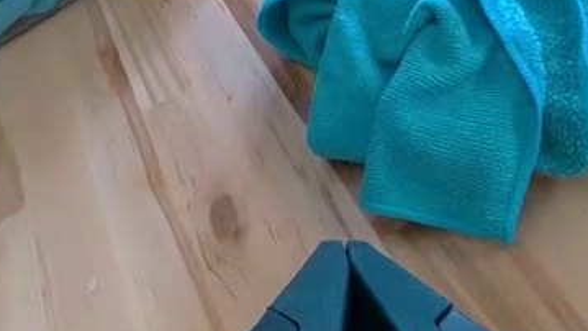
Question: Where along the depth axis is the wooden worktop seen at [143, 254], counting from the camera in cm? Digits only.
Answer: 30.0

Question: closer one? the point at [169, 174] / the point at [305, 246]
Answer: point at [305, 246]

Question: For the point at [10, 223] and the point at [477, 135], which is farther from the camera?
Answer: point at [10, 223]

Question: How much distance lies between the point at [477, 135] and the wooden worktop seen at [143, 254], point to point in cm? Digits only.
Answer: 19.0

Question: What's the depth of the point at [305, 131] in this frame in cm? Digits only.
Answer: 31.0

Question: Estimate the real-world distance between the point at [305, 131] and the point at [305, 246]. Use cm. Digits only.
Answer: 7.2

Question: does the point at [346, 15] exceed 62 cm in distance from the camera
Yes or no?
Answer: no

